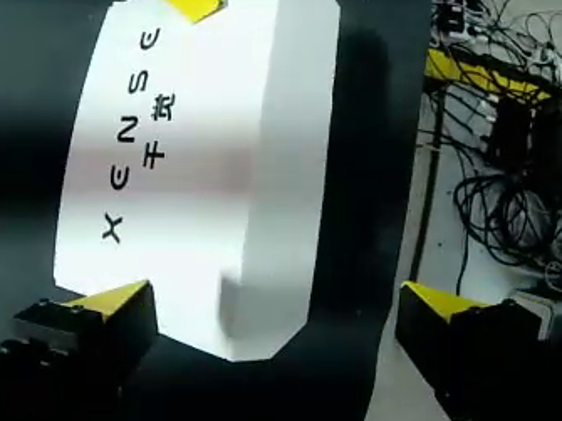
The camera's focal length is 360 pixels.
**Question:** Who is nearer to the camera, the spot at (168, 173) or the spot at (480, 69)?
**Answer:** spot at (168, 173)

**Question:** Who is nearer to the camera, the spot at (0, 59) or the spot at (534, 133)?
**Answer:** spot at (0, 59)

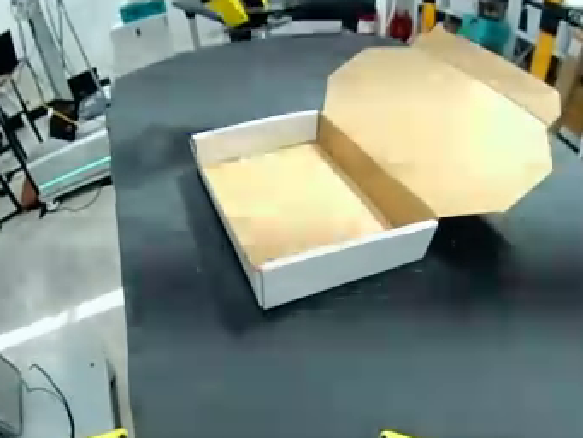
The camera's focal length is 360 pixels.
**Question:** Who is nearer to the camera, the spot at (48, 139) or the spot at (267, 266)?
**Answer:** spot at (267, 266)

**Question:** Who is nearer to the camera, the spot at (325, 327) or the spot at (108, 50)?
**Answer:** spot at (325, 327)

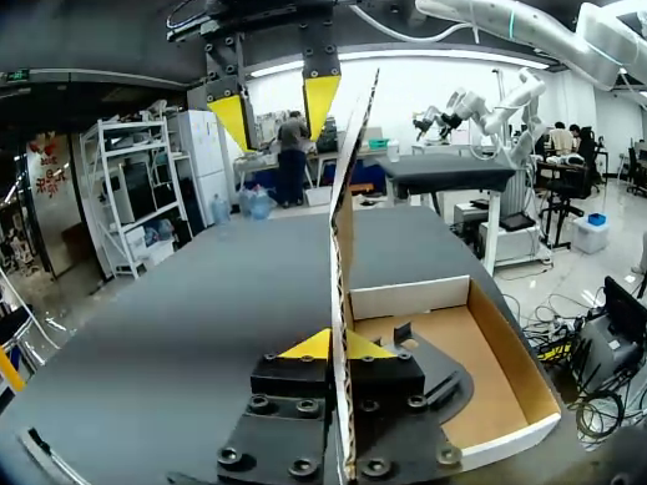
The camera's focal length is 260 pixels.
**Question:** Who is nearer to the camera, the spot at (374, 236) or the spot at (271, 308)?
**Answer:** spot at (271, 308)

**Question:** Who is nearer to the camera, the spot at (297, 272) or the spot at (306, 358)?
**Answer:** spot at (306, 358)

